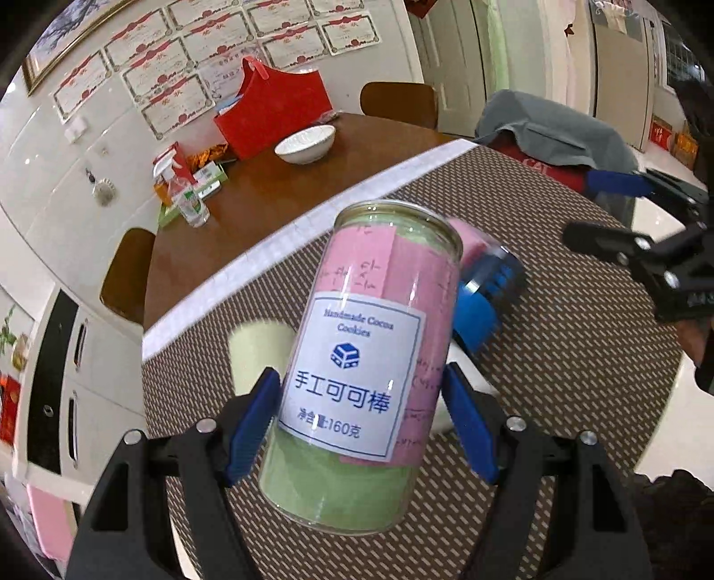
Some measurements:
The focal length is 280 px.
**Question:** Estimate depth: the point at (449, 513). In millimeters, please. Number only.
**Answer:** 182

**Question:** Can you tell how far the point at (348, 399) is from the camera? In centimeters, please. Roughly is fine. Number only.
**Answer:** 8

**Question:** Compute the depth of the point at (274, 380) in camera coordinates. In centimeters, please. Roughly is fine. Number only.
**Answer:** 10

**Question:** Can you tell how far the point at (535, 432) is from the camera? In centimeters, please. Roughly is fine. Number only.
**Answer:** 7

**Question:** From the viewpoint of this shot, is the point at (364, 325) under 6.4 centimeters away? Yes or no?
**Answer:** No

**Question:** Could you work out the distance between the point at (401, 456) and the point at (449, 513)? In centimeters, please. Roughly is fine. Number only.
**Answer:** 19

